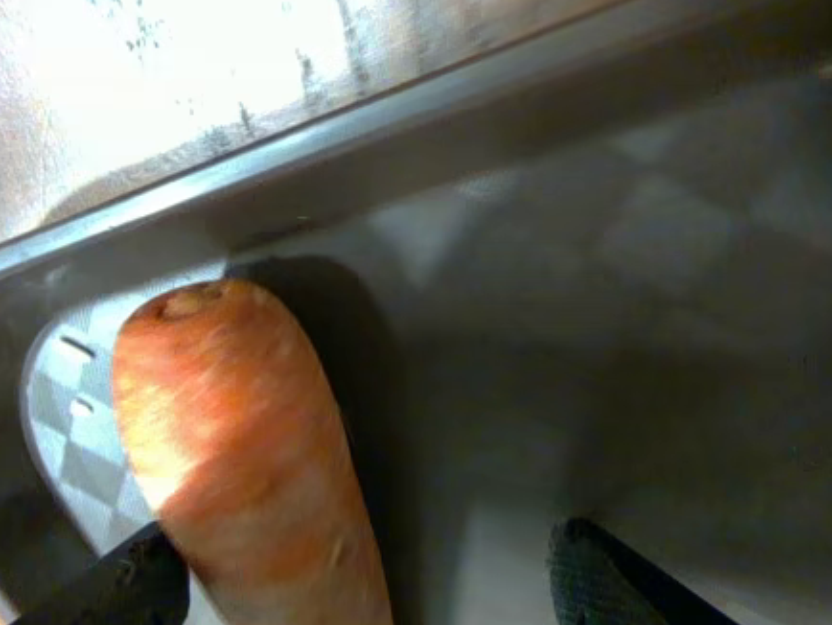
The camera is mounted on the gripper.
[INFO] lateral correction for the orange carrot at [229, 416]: 15 mm to the left.
